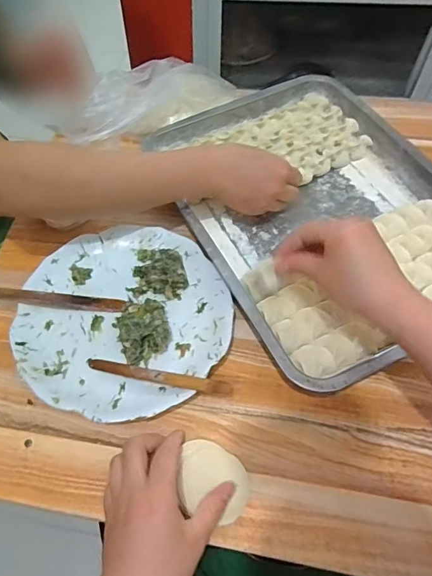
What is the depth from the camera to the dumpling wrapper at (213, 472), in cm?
37.3
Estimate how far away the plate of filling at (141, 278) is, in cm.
45.4
